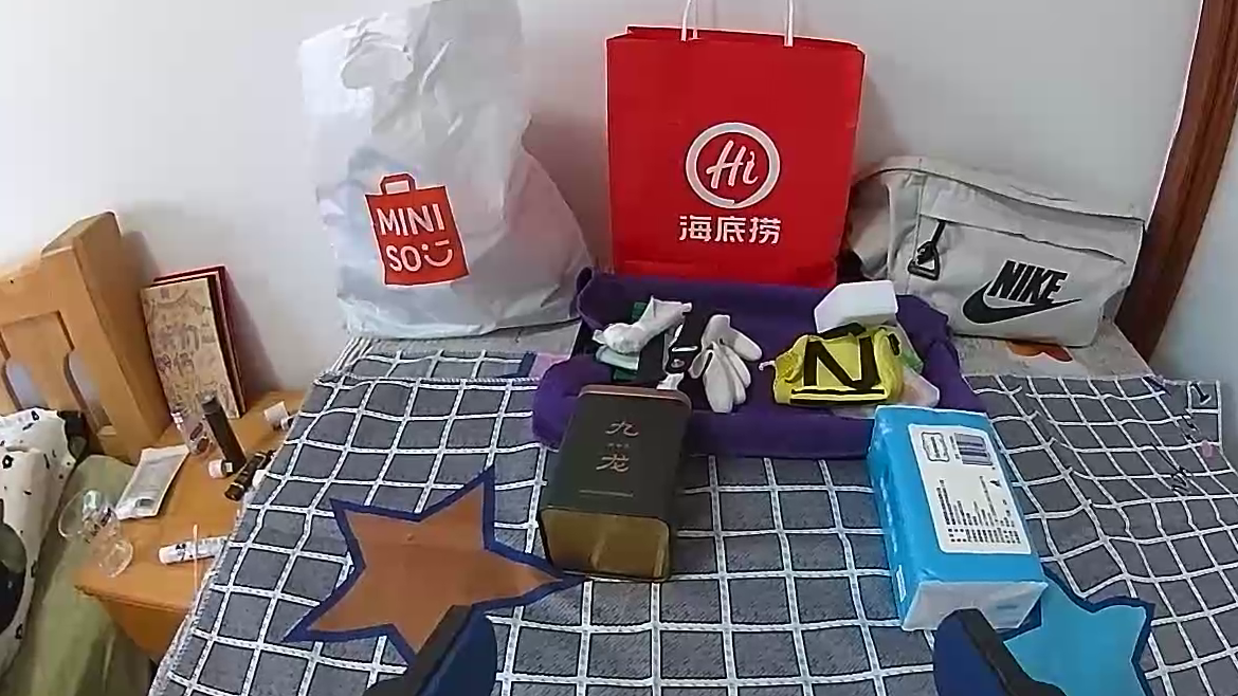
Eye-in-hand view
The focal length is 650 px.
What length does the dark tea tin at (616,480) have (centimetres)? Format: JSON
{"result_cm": 13.0}
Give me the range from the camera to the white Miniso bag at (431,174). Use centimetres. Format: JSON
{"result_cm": 45.0}
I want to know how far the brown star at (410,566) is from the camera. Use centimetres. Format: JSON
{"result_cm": 39.2}
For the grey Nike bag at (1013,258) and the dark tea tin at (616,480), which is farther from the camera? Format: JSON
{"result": "grey Nike bag"}
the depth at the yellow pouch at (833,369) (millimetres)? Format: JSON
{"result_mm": 541}
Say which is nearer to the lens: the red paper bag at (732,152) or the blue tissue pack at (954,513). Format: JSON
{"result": "blue tissue pack"}
